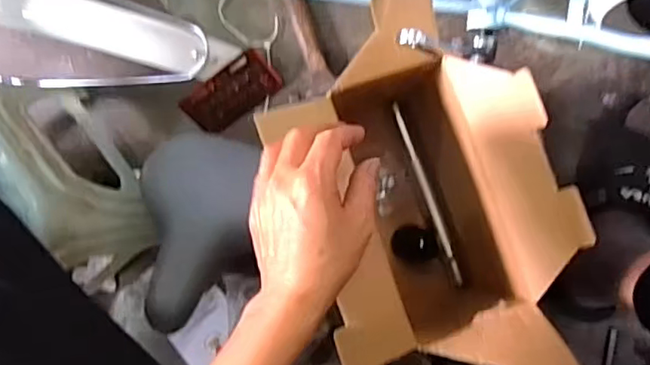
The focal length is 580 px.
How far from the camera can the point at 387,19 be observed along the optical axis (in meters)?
0.538

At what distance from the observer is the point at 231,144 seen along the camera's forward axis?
0.725 m

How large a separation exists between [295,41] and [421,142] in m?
0.220

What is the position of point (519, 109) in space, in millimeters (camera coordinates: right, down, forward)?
(174, -65, 519)

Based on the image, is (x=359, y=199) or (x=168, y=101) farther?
(x=168, y=101)

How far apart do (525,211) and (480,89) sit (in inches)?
4.77

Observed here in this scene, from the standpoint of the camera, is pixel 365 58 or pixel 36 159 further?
pixel 36 159

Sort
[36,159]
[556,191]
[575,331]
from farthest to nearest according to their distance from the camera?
[575,331]
[36,159]
[556,191]

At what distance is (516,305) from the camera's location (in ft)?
1.848

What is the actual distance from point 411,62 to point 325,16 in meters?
0.271

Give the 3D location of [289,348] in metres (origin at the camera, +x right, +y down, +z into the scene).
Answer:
(-0.024, 0.112, 0.389)

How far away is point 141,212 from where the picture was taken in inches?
28.56

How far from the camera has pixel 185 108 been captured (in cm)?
77.6

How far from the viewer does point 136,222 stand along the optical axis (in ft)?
2.381

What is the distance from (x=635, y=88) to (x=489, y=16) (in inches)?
10.22

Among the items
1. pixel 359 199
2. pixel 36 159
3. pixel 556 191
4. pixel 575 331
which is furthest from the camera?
pixel 575 331

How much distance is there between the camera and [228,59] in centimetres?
76.1

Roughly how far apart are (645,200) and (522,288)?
189 millimetres

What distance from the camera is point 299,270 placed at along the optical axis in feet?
1.304

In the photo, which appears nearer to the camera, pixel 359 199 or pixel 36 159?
pixel 359 199

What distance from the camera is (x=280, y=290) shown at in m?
0.402

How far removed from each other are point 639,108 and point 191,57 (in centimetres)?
55.7

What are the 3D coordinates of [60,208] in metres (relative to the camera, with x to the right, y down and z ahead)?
(-0.287, 0.028, 0.629)
